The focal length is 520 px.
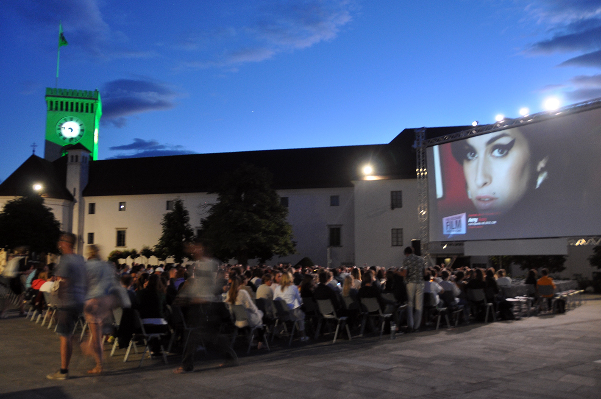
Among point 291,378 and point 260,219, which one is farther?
point 260,219

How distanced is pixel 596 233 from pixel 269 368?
607 inches

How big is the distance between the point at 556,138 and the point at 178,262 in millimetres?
30960

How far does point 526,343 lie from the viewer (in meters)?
9.20

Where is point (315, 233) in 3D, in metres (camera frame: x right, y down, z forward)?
(1.22, 2.80, 42.26)

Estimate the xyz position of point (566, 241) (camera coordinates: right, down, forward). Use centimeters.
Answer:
(971, 152, 1903)

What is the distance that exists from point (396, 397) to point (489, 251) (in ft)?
56.6

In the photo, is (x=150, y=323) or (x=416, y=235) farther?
(x=416, y=235)

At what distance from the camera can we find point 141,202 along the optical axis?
4765 cm

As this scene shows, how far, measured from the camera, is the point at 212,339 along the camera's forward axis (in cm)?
696

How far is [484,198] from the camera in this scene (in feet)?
69.8

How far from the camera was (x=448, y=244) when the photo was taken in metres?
23.5

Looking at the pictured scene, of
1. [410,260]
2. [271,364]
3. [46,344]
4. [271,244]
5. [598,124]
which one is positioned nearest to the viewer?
[271,364]

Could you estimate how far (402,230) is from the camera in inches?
1487

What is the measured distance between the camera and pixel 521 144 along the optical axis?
799 inches

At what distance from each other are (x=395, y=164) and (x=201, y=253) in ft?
108

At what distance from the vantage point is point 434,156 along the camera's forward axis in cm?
2373

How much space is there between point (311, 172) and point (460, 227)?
2411 centimetres

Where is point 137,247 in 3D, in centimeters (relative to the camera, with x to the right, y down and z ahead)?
(-1477, 439, 4689)

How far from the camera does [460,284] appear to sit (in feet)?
44.8

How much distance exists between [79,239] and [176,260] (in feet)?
40.3

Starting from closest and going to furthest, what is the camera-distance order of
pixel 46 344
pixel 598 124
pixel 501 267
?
pixel 46 344
pixel 598 124
pixel 501 267

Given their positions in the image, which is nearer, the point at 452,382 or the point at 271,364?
the point at 452,382
